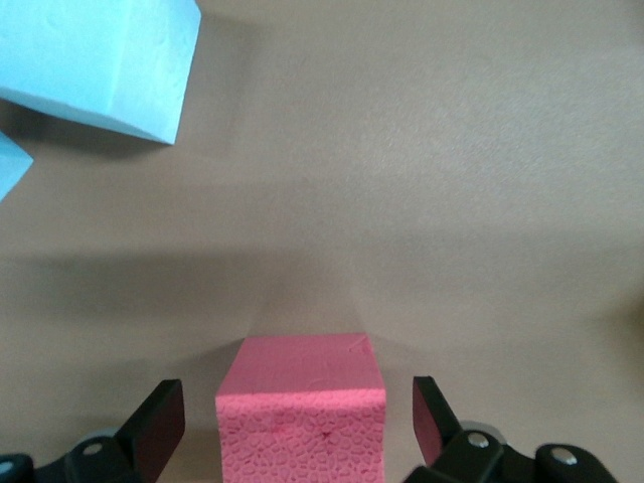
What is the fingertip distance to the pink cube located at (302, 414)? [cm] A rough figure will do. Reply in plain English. Distance is 3 cm.
